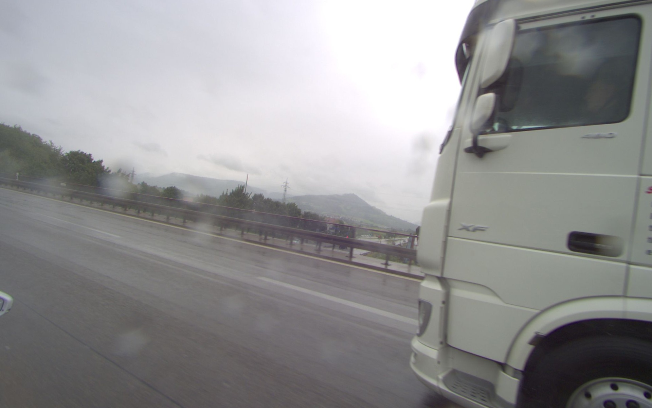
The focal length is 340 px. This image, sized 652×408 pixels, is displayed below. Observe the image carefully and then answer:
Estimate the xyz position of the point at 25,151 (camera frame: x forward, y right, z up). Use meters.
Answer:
(57.37, -51.70, 10.07)

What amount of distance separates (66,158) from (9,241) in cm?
6354

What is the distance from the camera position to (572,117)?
1927mm

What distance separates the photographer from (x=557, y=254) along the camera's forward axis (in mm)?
2129

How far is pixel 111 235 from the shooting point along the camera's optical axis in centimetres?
1018

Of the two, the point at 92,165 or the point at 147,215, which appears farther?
the point at 92,165

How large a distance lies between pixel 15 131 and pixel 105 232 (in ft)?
218

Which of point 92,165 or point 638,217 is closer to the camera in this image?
point 638,217

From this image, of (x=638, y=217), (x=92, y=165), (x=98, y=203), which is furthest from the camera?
(x=92, y=165)

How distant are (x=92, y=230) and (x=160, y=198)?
890 cm

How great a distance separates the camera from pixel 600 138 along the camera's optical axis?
2051mm

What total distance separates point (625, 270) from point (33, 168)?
2345 inches

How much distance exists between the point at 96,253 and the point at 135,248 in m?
1.11

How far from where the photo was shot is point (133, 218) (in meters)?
16.7

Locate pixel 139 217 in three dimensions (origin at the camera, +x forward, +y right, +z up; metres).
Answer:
(17.02, -9.54, -0.20)

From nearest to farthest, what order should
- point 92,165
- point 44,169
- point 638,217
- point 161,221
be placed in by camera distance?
1. point 638,217
2. point 161,221
3. point 44,169
4. point 92,165

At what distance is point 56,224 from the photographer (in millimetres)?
10650

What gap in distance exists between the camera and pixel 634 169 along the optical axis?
1.96m

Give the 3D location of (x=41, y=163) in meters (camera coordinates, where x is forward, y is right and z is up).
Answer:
(46.71, -39.88, 6.72)

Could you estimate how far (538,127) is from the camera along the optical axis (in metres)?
2.20

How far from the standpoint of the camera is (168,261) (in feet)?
24.8

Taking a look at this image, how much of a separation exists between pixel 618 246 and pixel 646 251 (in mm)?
135

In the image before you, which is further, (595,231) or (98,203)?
(98,203)
